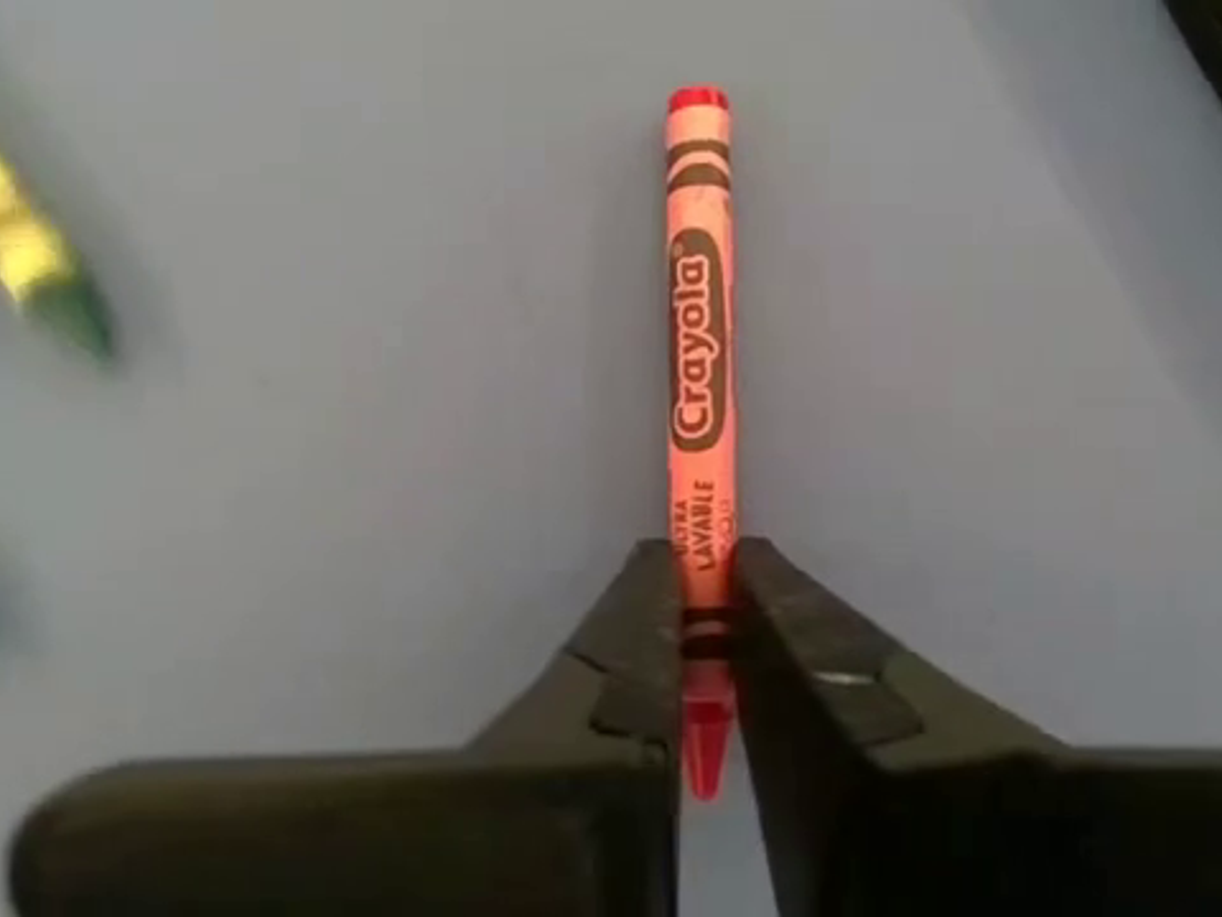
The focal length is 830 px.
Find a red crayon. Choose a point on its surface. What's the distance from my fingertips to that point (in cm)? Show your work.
Where the fingertips would meet: at (706, 598), depth ≈ 10.9 cm
Red crayon: at (693, 383), depth ≈ 10.6 cm
Forward = object depth - fingertip depth = 10.6 - 10.9 = -0.3 cm
Right of the fingertips ≈ -0.2 cm
Down from the fingertips ≈ -2.8 cm
Distance = √(forward² + right² + down²) = √((-0.3)² + (-0.2)² + (-2.8)²) = 2.8 cm
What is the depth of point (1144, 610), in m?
0.113
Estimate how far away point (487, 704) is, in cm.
10.8
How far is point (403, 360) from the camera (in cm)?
11.1
